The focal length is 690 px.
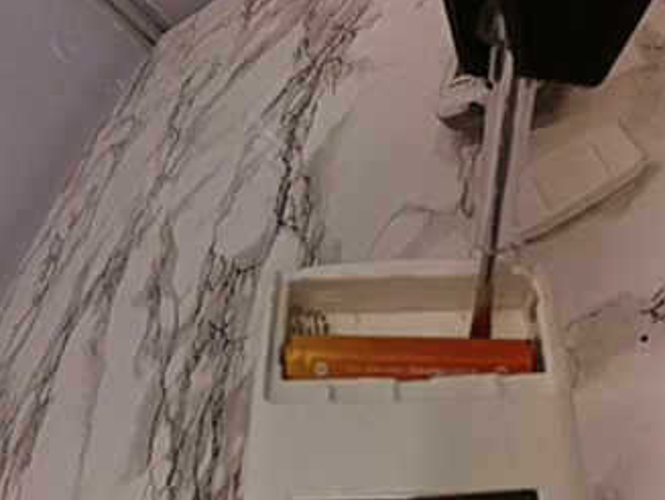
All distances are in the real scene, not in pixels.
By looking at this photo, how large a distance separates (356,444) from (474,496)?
0.77 inches

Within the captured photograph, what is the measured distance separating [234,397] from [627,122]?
0.182 m

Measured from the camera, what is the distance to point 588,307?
18.6cm

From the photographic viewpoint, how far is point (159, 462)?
0.918 feet

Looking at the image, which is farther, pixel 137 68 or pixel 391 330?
pixel 137 68

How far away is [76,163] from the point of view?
27.11 inches

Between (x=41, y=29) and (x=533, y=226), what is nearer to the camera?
(x=533, y=226)

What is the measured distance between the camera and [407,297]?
0.417ft

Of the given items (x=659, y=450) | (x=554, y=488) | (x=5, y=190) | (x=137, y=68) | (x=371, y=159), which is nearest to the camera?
(x=554, y=488)

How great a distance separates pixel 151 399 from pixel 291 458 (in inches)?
9.05

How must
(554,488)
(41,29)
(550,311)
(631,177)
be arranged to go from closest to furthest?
(554,488) → (550,311) → (631,177) → (41,29)

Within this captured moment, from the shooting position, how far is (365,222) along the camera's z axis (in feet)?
0.926

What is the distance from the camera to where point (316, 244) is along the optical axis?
0.297m

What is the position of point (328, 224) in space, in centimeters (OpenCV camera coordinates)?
(-0.2, -1.1, 30.0)

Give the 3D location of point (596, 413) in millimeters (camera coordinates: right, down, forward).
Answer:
(68, 42, 165)

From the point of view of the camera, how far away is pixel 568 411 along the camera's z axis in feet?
0.332

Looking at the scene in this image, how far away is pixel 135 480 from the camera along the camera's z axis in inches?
11.20

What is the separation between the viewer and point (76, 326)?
1.410 feet

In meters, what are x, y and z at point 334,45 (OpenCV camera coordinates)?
(-0.001, -0.128, 0.419)

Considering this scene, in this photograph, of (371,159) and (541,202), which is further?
(371,159)

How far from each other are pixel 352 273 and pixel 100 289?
0.345 metres

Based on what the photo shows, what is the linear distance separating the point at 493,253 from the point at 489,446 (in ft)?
0.117

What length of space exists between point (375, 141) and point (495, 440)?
233 mm
